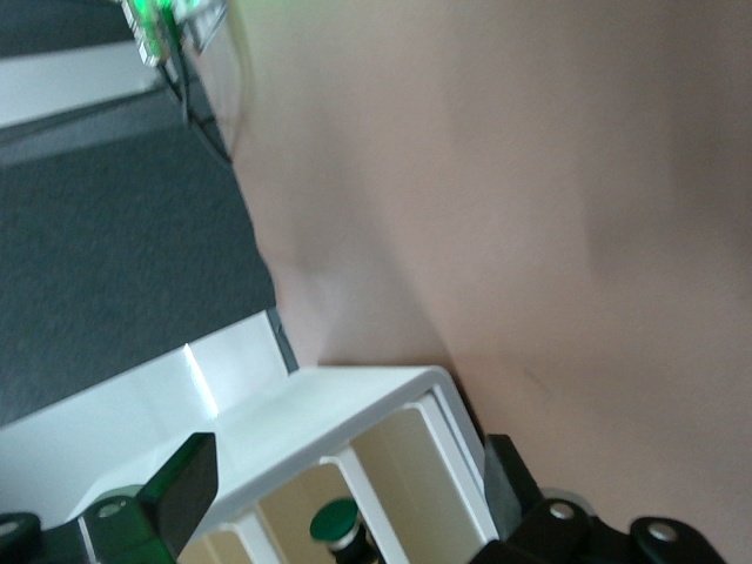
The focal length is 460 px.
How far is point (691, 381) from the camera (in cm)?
16.7
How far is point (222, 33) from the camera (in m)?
0.439
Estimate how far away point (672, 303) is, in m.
0.161
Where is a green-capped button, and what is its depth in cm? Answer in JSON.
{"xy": [335, 519], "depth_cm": 32.6}
